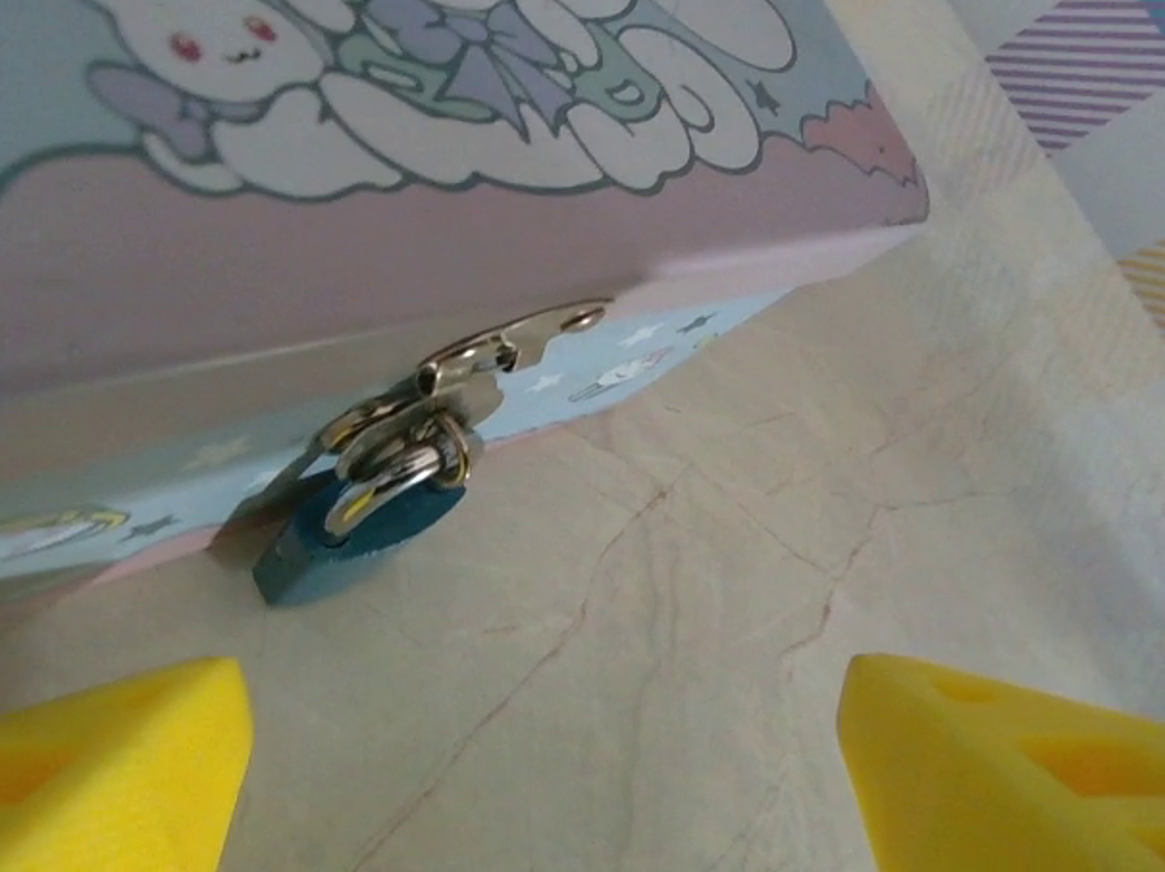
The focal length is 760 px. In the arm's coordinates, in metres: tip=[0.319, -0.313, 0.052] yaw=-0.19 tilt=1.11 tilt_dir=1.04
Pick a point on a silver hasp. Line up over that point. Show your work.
Silver hasp: pixel (474, 362)
Spot straight below the gripper: (424, 733)
Offset right in the image ≈ -0.026 m (measured in the arm's xy plane; from this camera angle, the point appears right of the landing spot)
Offset up in the image ≈ 0.025 m
Image right, in the arm's axes = (cos(yaw), sin(yaw)) = (cos(-0.19), sin(-0.19)) = (0.982, -0.189)
Image up, in the arm's axes = (-sin(yaw), cos(yaw)) = (0.189, 0.982)
Move = offset right × image right + offset up × image up = -0.026 × (0.982, -0.189) + 0.025 × (0.189, 0.982) = (-0.021, 0.029) m
New position = tip + move = (0.319, -0.313) + (-0.021, 0.029) = (0.298, -0.284) m
Length of the move = √((-0.021)² + 0.029²) = 0.036 m
Lined up before moving (within 0.02 m)? 0.036 ≥ 0.02, so no
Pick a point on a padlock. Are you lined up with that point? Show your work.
Padlock: pixel (349, 536)
Spot straight below the gripper: (424, 733)
Offset right in the image ≈ -0.026 m
Offset up in the image ≈ 0.017 m
Image right, in the arm's axes = (cos(yaw), sin(yaw)) = (cos(-0.19), sin(-0.19)) = (0.982, -0.189)
Image up, in the arm's axes = (-sin(yaw), cos(yaw)) = (0.189, 0.982)
Move = offset right × image right + offset up × image up = -0.026 × (0.982, -0.189) + 0.017 × (0.189, 0.982) = (-0.022, 0.022) m
New position = tip + move = (0.319, -0.313) + (-0.022, 0.022) = (0.297, -0.291) m
Length of the move = √((-0.022)² + 0.022²) = 0.031 m
Lined up (within 0.02 m)? 0.031 ≥ 0.02, so no
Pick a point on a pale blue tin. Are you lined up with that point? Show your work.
Pale blue tin: pixel (413, 199)
Spot straight below the gripper: (424, 733)
Offset right in the image ≈ -0.039 m
Offset up in the image ≈ 0.029 m
Image right, in the arm's axes = (cos(yaw), sin(yaw)) = (cos(-0.19), sin(-0.19)) = (0.982, -0.189)
Image up, in the arm's axes = (-sin(yaw), cos(yaw)) = (0.189, 0.982)
Move = offset right × image right + offset up × image up = -0.039 × (0.982, -0.189) + 0.029 × (0.189, 0.982) = (-0.033, 0.036) m
New position = tip + move = (0.319, -0.313) + (-0.033, 0.036) = (0.286, -0.277) m
Length of the move = √((-0.033)² + 0.036²) = 0.049 m
Lined up (within 0.02 m)? 0.049 ≥ 0.02, so no
